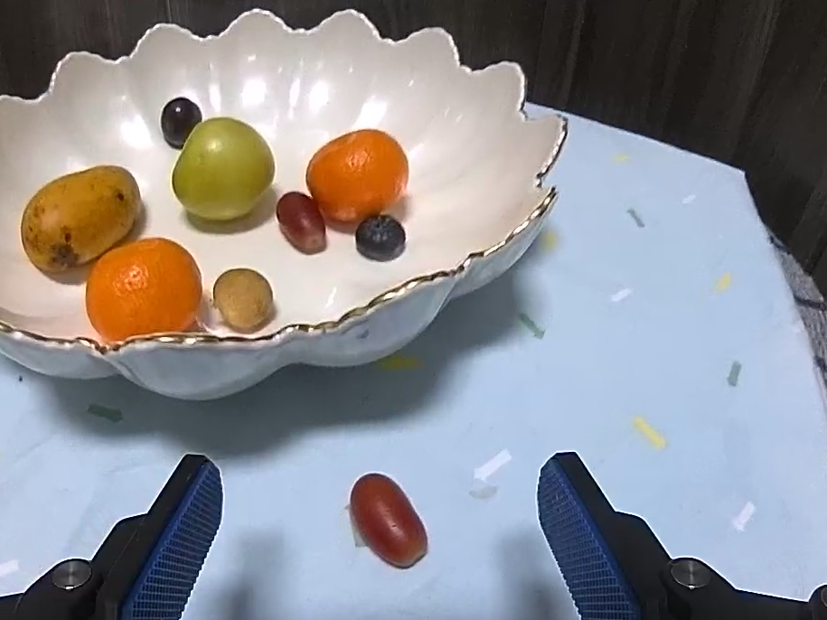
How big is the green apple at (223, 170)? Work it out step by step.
Actual size ≈ 4.7 cm
Opposite edges: (200, 217), (247, 124)
Size in pixels = √((247 - 200)² + (217 - 124)²) = 104 px
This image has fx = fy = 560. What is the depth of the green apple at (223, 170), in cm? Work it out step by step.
Depth = focal length × actual size / size in pixels = 560 × 4.7 / 104 = 25.3 cm
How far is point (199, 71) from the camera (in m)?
0.313
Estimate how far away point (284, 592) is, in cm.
14.6
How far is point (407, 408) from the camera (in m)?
0.195
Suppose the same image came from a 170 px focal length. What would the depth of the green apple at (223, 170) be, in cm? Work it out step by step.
Depth = focal length × actual size / size in pixels = 170 × 4.7 / 104 = 7.7 cm
